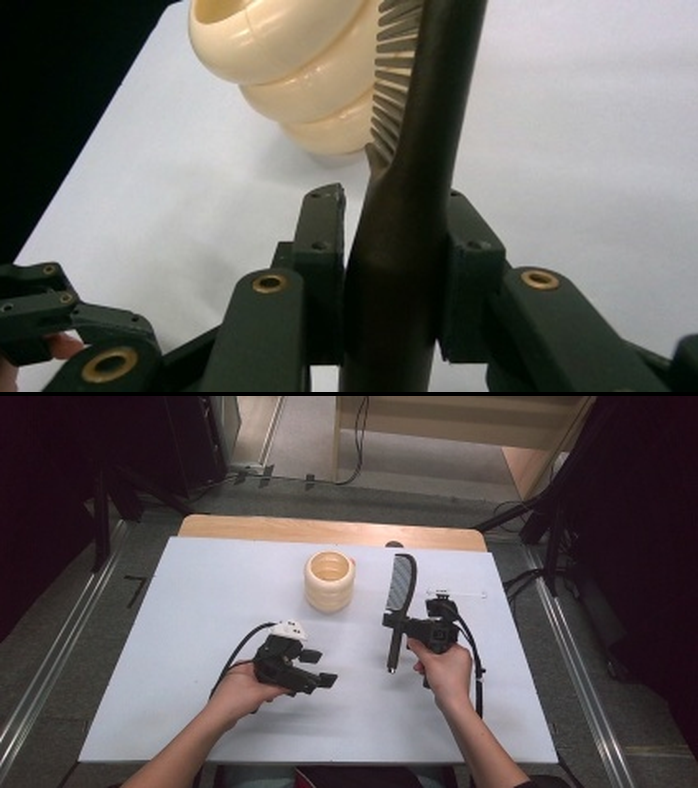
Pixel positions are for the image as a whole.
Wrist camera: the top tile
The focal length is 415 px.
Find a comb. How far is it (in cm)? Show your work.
Position in the image: (415, 191)
Opposite edges: (361, 222), (446, 232)
Size in the image = √((446 - 361)² + (232 - 222)²) = 86 px
Physical size ≈ 1.7 cm
Depth = focal length · physical size / size in the image = 415 · 1.7 / 86 = 8.2 cm
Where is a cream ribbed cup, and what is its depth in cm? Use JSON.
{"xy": [292, 67], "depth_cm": 18.2}
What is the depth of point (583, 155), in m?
0.173
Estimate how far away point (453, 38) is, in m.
0.071
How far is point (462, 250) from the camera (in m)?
0.076
